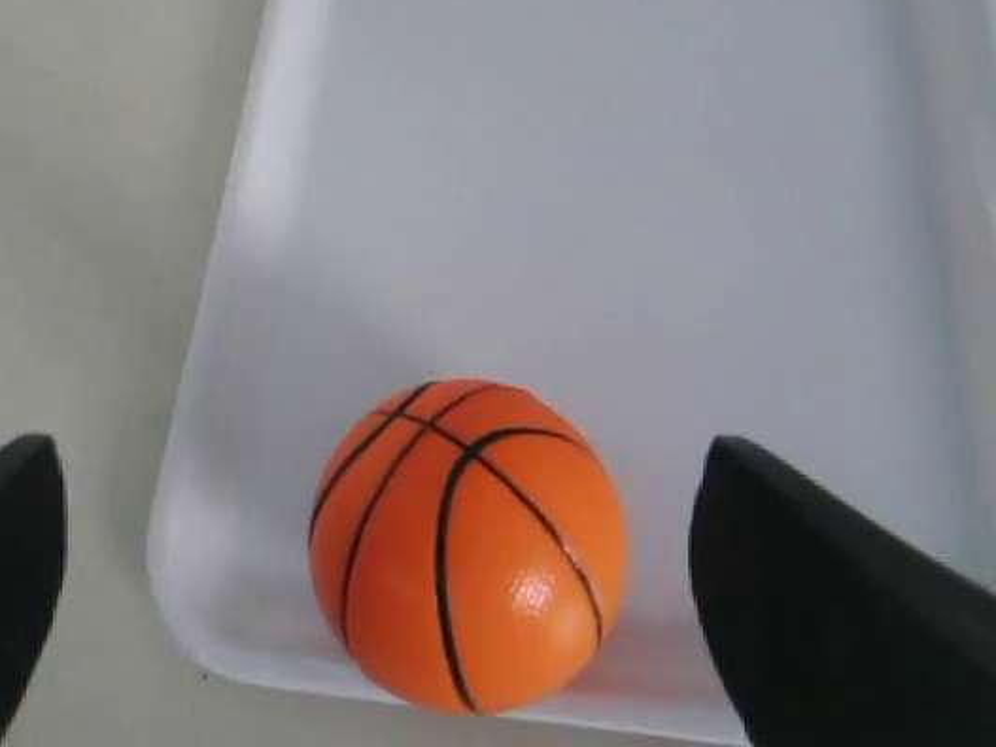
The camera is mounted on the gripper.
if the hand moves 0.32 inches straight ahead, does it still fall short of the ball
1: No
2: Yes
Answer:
2
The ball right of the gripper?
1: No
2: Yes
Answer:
2
